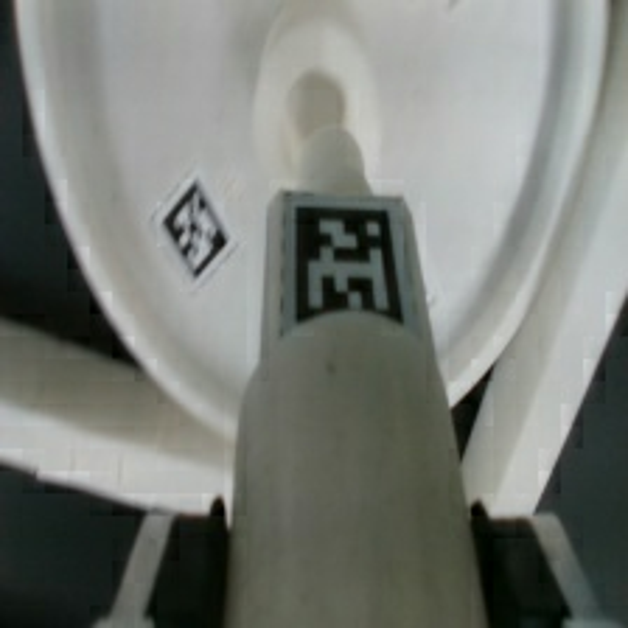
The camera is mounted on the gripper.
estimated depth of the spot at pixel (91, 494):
23.9 cm
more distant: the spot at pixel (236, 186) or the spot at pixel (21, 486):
the spot at pixel (21, 486)
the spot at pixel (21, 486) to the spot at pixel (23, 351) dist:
6.8 cm
